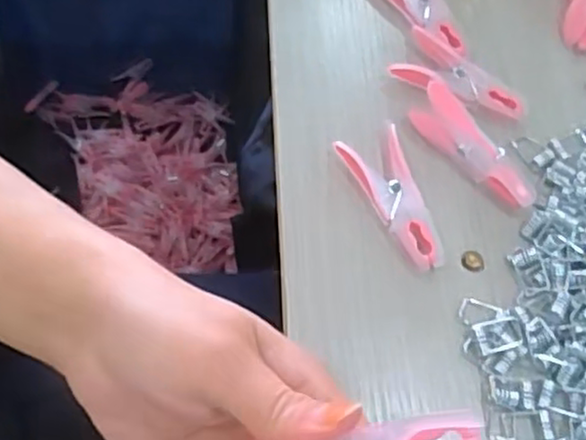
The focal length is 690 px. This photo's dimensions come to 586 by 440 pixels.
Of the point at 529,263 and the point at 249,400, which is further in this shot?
the point at 529,263

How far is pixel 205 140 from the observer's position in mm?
1181

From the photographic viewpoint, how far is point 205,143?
1.179 meters

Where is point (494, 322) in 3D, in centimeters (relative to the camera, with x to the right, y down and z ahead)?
(9.5, 4.9, 32.1)

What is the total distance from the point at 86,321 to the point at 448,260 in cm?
17.4

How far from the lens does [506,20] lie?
42.8 centimetres

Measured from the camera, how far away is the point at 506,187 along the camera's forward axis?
0.351m

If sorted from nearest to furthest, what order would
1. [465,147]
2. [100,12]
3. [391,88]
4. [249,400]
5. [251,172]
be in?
[249,400] → [465,147] → [391,88] → [251,172] → [100,12]

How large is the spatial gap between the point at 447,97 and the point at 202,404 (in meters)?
0.204

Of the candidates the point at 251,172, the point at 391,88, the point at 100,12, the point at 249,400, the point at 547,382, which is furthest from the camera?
the point at 100,12

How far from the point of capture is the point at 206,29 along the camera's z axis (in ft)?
4.042

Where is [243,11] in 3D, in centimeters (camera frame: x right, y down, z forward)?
(-8.4, -35.9, 118.4)

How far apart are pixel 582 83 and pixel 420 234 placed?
0.155m

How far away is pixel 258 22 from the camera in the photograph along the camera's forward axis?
1198 mm

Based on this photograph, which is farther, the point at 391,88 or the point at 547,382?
the point at 391,88

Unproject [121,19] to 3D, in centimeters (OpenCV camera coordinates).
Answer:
(-30.2, -35.5, 123.4)

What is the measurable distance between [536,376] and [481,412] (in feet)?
0.102

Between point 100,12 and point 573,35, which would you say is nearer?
point 573,35

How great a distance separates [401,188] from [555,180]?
3.44 inches

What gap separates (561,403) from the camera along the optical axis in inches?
12.36

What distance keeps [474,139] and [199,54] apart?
1.000 m

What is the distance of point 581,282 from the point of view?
325 mm

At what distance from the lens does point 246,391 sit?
22.3 centimetres
